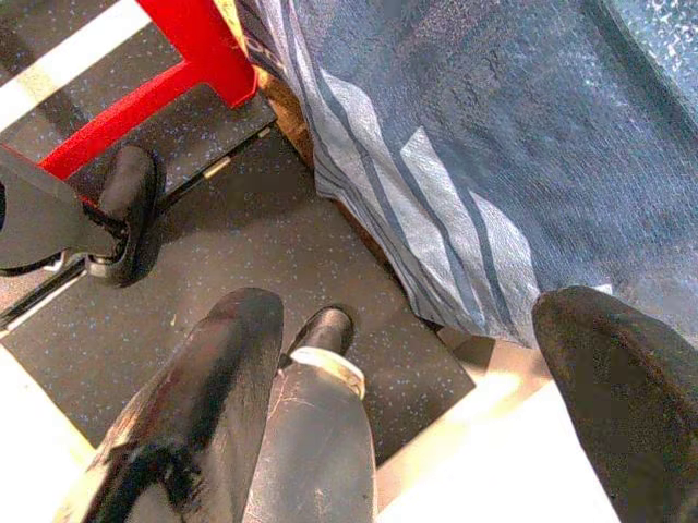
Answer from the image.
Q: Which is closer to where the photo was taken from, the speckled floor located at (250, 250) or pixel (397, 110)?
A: It's pixel (397, 110).
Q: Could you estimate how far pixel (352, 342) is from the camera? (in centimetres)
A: Maybe 63.3 centimetres.
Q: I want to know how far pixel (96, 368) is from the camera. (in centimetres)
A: Pixel (96, 368) sits about 62.6 centimetres away.
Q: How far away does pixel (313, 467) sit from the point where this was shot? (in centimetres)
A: It's about 14.8 centimetres away.
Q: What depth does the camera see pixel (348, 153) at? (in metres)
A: The camera is 0.343 metres from pixel (348, 153).
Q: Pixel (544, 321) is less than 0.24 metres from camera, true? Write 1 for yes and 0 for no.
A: 1
